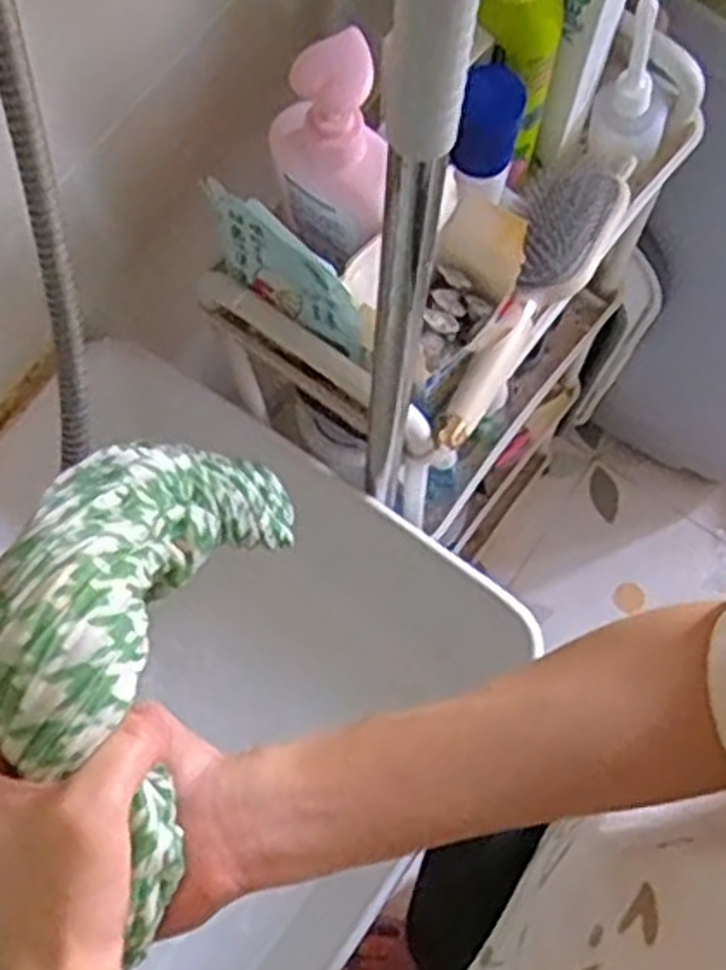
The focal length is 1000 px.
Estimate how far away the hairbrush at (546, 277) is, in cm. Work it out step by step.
Edges: (575, 163), (458, 447)
Real size across the view ≈ 18.8 cm
Size in pixels = √((575 − 458)² + (447 − 163)²) = 307 px
Depth = focal length × real size / size in pixels = 1000 × 18.8 / 307 = 61.2 cm
